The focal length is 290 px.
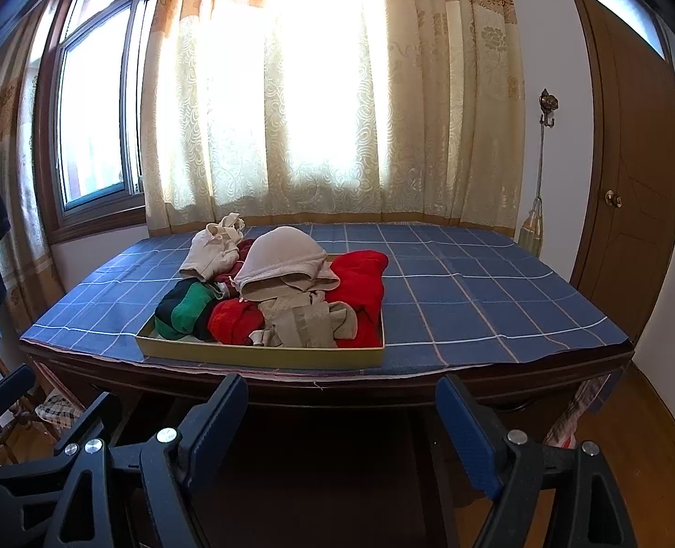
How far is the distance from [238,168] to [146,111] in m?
0.380

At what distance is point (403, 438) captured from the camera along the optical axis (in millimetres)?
359

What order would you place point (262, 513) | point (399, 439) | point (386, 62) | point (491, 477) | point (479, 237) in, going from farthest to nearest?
point (479, 237), point (386, 62), point (399, 439), point (262, 513), point (491, 477)

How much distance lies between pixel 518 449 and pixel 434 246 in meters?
0.612

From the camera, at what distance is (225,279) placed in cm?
37.5

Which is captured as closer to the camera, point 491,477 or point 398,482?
point 491,477

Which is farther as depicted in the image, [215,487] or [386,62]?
[386,62]

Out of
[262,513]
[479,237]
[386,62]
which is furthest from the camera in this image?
[479,237]

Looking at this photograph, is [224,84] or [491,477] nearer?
[491,477]

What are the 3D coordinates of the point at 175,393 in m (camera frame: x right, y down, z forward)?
(-0.215, 0.152, 0.307)

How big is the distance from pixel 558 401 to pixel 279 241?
1.819ft

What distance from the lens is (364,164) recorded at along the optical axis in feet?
2.322

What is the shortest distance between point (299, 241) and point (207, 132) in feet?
1.875

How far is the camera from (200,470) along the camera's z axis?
60 mm

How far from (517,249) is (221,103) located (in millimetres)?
877

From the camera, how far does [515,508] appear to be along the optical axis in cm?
3.9

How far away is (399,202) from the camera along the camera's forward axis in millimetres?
759

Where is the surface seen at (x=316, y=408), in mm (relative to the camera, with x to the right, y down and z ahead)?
(-25, 153, 300)

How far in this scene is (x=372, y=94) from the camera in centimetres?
61.3

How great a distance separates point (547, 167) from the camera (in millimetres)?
684

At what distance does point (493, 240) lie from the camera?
69.5 centimetres

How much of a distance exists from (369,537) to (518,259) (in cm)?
63.4

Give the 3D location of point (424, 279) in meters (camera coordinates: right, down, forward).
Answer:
(0.152, 0.009, 0.483)
